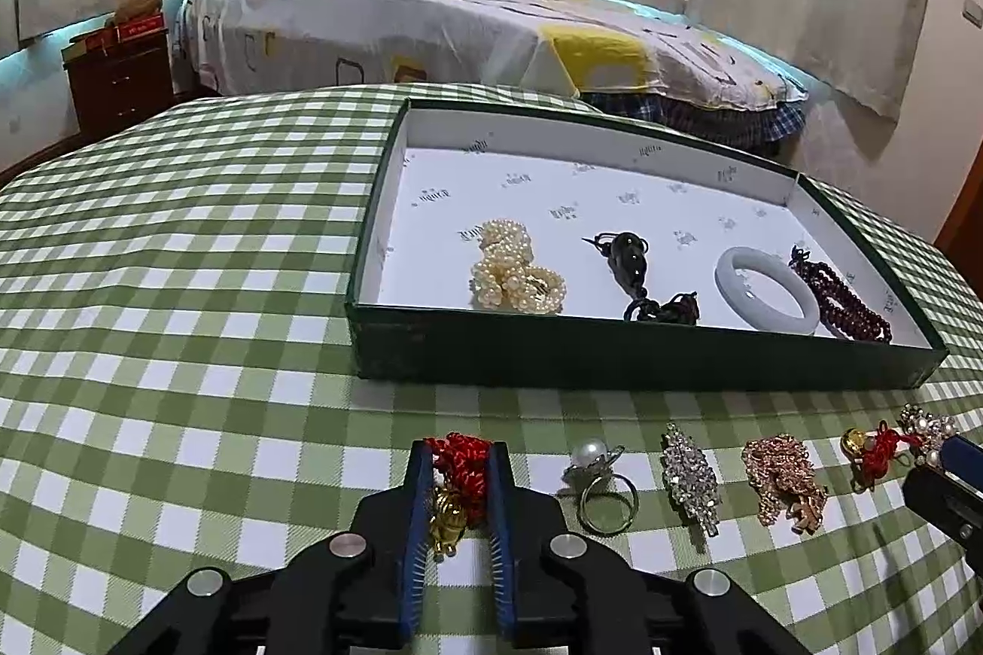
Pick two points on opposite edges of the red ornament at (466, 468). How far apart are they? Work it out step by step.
True span ≈ 2.6 cm
Endpoints: (455, 433), (483, 518)
Span in pixels = sqrt((483 - 455)^2 + (518 - 433)^2) = 89 px
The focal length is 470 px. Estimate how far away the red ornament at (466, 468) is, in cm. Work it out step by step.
Depth = focal length * true span / span in pixels = 470 * 2.6 / 89 = 13.7 cm
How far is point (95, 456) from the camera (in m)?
0.123
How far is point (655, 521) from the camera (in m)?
0.131
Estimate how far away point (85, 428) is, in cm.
12.9
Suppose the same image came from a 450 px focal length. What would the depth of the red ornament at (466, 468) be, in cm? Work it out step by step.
Depth = focal length * true span / span in pixels = 450 * 2.6 / 89 = 13.1 cm
